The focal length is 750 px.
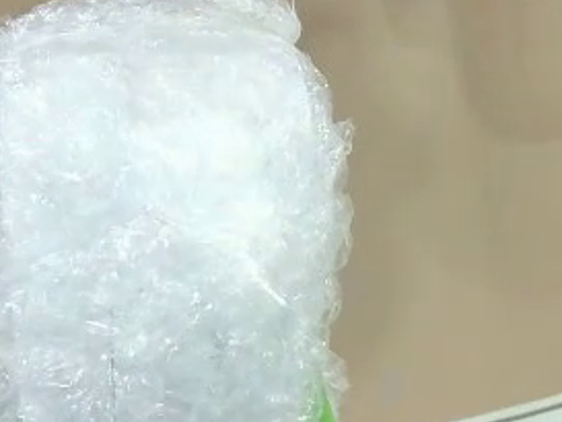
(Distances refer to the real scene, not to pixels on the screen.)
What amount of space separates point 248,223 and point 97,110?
2.5 cm

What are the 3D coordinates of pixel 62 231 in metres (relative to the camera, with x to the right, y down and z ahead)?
(-0.029, 0.003, 0.096)

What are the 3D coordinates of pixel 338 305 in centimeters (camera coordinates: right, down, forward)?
(3.9, 6.3, 49.8)

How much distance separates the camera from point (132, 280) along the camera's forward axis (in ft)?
0.32

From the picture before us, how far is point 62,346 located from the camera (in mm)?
99

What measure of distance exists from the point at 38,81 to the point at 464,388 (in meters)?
0.47

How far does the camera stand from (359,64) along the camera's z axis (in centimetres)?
48.0

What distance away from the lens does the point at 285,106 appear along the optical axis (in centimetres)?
10.3

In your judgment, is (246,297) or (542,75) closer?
(246,297)

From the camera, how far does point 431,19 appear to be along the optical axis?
481 millimetres

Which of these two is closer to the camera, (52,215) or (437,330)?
(52,215)

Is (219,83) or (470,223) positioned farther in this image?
(470,223)

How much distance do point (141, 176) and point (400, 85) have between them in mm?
407

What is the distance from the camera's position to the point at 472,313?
510 mm

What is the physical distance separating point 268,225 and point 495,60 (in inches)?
16.77

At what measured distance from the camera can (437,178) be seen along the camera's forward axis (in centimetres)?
49.5

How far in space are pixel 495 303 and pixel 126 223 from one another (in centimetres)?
45.2

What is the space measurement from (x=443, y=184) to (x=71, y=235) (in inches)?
16.67

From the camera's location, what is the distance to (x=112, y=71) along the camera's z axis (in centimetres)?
9.7

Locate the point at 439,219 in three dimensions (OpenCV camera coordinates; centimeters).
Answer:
(10.7, 0.5, 49.8)

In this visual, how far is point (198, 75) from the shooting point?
0.10 metres
